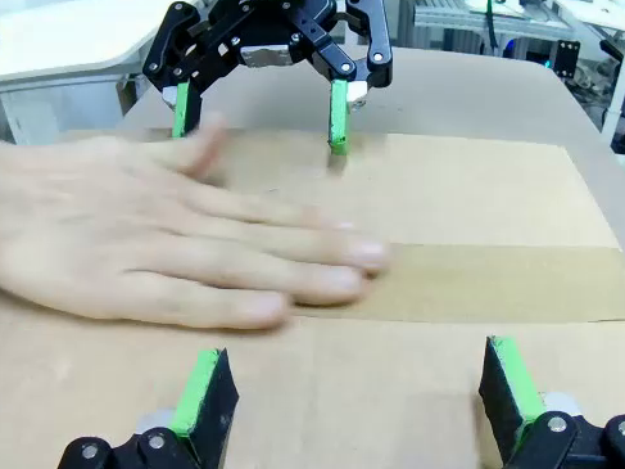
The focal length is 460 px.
For the surface at (534, 437) and the surface at (530, 273), which is farther from the camera?
Answer:
the surface at (530, 273)
How far is the surface at (168, 172) to the surface at (534, 437) (centimetres)? Round it.
Answer:
17cm
Which one is less deep in the scene, the surface at (28, 334) or the surface at (168, 172)?
Answer:
the surface at (28, 334)
the depth at the surface at (597, 136) (centimetres)? Round it.
Answer:
49cm
